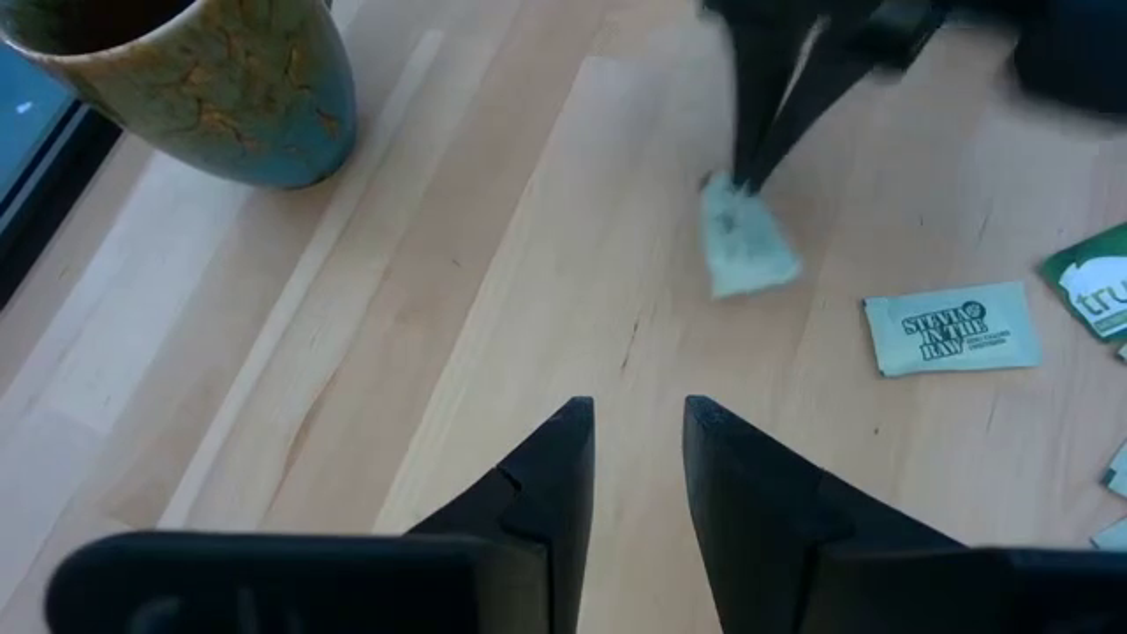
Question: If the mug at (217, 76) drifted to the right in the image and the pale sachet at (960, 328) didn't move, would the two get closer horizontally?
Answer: Yes.

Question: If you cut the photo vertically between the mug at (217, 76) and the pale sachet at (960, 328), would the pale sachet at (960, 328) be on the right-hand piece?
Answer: Yes.

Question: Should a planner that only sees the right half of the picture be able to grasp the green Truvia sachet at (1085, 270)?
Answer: Yes.

